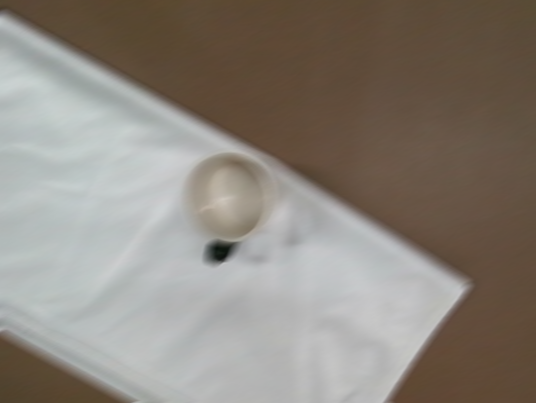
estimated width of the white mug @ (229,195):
10.0cm
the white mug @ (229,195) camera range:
53.5cm
